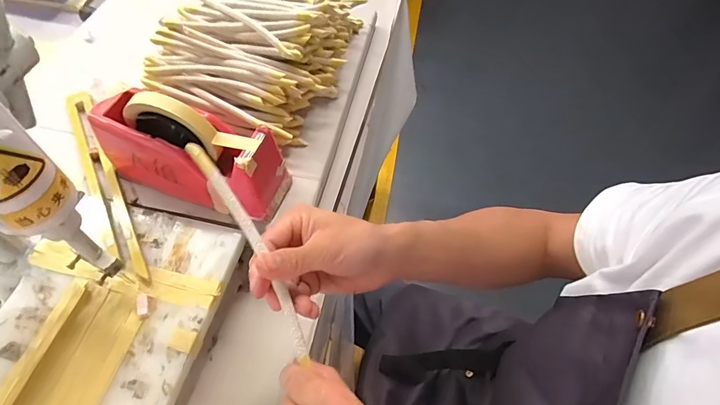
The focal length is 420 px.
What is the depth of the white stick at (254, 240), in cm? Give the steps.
Edges: (193, 143), (308, 353)
Real span: about 17.8 cm
Span in pixels = sqrt((308 - 193)^2 + (353 - 143)^2) = 239 px
Depth = focal length * real span / span in pixels = 420 * 17.8 / 239 = 31.3 cm
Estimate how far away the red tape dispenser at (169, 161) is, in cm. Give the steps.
Edges: (87, 119), (290, 186)
Real span: about 23.4 cm
Span in pixels = sqrt((290 - 87)^2 + (186 - 119)^2) = 214 px
Depth = focal length * real span / span in pixels = 420 * 23.4 / 214 = 45.9 cm
